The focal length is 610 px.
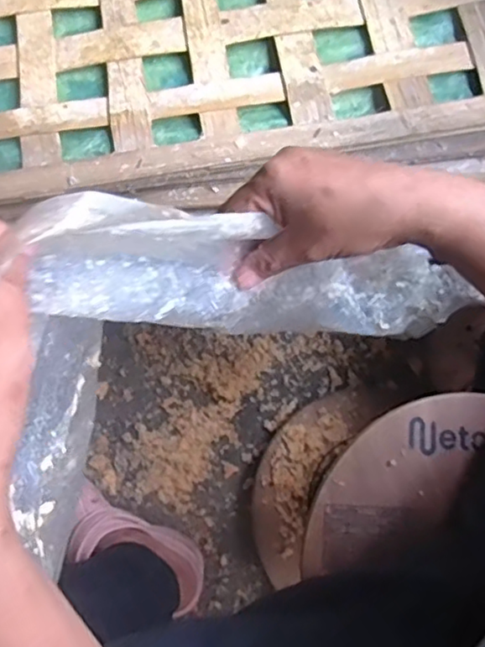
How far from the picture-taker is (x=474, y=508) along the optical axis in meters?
0.49

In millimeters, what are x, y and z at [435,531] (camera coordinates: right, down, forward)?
(145, 156, 491)

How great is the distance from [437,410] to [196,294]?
0.893 ft

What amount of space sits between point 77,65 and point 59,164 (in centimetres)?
10.7

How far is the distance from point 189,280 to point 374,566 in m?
0.26

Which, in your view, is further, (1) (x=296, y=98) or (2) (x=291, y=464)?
(2) (x=291, y=464)

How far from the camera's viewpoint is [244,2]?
57.3 centimetres

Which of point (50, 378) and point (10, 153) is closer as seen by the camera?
point (50, 378)

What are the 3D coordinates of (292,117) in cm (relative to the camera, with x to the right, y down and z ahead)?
(4.5, -18.5, 54.0)

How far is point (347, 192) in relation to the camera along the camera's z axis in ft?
1.11

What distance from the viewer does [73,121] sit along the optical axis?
527 mm

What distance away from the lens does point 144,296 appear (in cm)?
33.3

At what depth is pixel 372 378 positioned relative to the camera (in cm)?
81.1

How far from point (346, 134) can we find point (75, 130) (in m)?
0.24

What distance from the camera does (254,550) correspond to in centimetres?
77.8

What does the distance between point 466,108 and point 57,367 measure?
0.41 metres

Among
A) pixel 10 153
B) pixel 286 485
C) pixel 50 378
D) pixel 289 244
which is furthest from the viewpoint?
pixel 286 485

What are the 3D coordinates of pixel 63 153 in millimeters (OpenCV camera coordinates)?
(-162, -153, 529)

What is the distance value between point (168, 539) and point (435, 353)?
0.40 metres

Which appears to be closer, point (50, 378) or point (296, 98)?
point (50, 378)

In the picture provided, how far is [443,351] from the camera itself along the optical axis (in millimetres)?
793

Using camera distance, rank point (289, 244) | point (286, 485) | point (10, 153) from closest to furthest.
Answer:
point (289, 244)
point (10, 153)
point (286, 485)

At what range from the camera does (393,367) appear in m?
0.81
